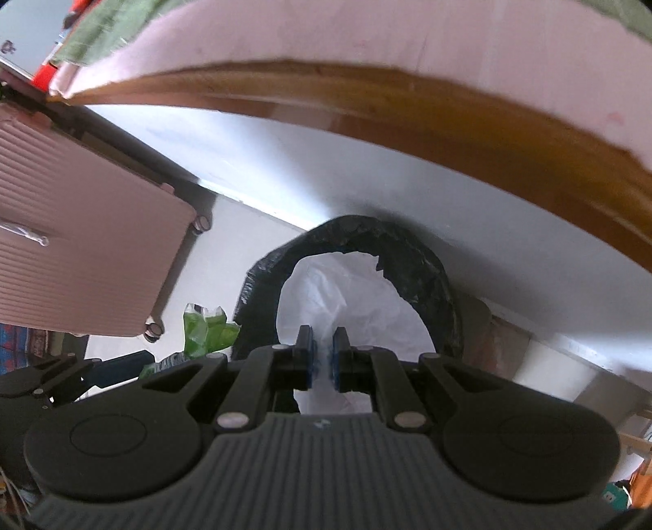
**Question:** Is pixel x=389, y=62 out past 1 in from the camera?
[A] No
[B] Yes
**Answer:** B

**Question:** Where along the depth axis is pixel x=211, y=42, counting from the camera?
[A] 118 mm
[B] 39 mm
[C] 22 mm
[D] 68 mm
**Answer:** A

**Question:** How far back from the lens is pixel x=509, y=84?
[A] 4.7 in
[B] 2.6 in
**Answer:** B

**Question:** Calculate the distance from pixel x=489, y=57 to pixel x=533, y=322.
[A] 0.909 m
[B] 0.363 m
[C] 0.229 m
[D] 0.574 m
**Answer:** D

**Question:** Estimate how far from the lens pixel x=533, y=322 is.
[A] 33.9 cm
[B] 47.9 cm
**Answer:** B

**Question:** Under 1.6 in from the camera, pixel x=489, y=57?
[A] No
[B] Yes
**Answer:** A

